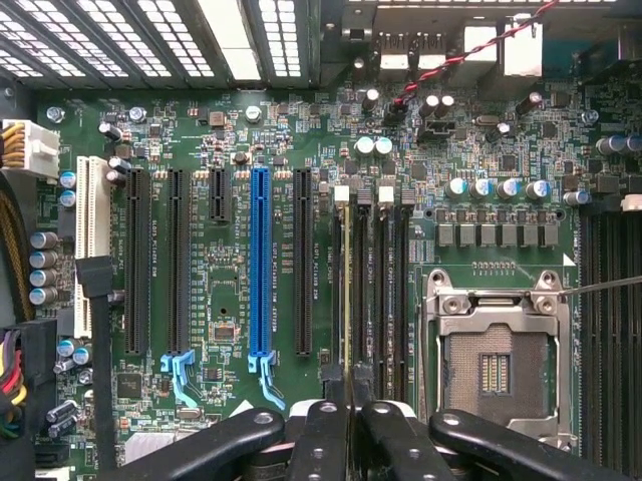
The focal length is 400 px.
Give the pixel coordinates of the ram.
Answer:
(347,300)

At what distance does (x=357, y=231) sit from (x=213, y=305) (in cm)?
8.1

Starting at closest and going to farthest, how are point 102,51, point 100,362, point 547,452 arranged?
point 547,452, point 102,51, point 100,362

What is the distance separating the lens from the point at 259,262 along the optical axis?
0.19m

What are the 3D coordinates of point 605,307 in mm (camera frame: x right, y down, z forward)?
(144, 31, 197)

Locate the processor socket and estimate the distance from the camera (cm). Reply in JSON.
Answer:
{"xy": [497, 351], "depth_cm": 19.5}

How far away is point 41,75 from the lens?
18.4 cm

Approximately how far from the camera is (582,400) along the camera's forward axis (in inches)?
7.73

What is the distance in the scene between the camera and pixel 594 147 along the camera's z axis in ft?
0.66

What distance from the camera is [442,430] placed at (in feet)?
0.33

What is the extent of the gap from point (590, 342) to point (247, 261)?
0.575 feet

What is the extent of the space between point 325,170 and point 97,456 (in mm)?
181

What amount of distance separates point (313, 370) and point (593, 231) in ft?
0.51

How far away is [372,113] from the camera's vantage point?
200mm

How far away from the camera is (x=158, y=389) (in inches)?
7.77

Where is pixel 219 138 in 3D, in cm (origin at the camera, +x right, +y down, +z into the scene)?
(-5.1, -5.4, 19.9)

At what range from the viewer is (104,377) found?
0.19m

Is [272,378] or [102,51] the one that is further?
[272,378]

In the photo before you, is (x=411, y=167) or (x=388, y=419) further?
(x=411, y=167)
